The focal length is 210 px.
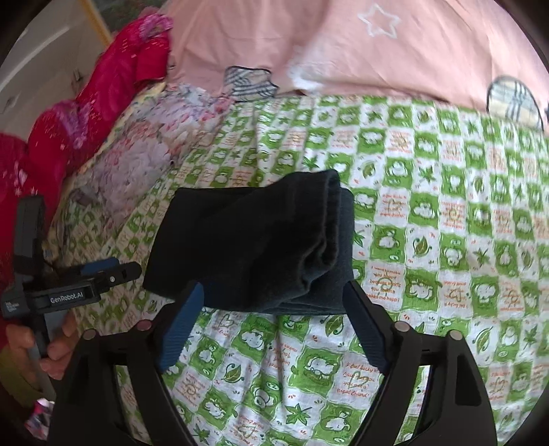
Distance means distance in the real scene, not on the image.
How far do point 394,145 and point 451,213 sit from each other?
11.7cm

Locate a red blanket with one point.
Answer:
(103, 103)

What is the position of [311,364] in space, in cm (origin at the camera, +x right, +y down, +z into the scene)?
(3.7, 12.8, 16.2)

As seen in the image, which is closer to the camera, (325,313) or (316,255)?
(316,255)

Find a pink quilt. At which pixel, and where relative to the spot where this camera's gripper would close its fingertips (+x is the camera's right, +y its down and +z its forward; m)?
(343, 51), offset (0.109, -0.305, 0.098)

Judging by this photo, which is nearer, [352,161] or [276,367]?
[276,367]

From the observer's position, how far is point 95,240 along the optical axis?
1.352ft

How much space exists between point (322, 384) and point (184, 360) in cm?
15.8

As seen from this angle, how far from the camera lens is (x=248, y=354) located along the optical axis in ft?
0.609

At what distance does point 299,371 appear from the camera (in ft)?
0.526

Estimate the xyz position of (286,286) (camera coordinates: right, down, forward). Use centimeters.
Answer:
(1.0, 4.3, 14.7)

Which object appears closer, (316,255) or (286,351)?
(316,255)

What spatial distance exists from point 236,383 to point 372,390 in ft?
0.434

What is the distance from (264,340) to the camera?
19.1 centimetres

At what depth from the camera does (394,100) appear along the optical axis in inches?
9.63

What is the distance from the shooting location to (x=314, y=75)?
0.286 metres

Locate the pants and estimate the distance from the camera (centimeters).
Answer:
(261, 244), 18.9 centimeters

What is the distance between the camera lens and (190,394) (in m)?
0.169

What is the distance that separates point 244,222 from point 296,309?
9.6cm

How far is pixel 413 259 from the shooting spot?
178 millimetres
